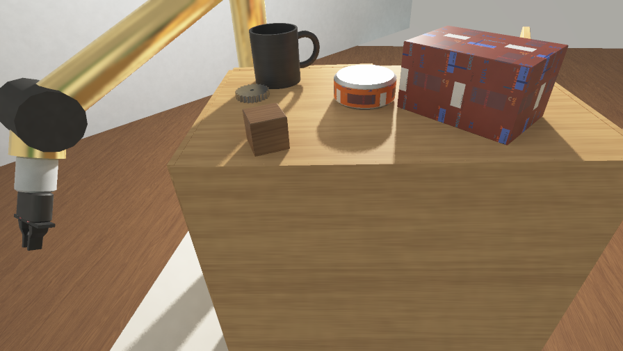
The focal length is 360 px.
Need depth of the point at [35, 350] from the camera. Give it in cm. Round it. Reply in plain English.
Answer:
Relative to the camera, the point at [35, 350] sits at a depth of 148 cm.
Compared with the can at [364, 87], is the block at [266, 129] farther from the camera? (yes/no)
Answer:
No.
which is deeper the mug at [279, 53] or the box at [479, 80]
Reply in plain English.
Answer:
Given the mug at [279, 53] and the box at [479, 80], the farther one from the lens is the mug.
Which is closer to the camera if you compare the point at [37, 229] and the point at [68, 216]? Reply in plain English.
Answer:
In the depth comparison of the point at [37, 229] and the point at [68, 216], the closer one is the point at [37, 229].
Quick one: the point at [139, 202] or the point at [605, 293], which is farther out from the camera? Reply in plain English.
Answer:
Looking at the point at [605, 293] and the point at [139, 202], the one further back is the point at [139, 202].
